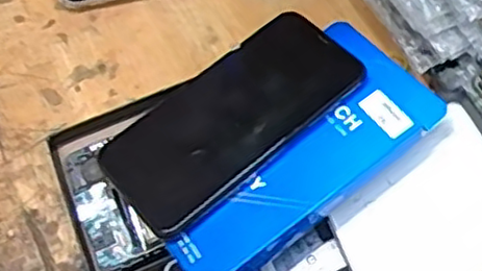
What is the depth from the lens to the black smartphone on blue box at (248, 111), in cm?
37.3
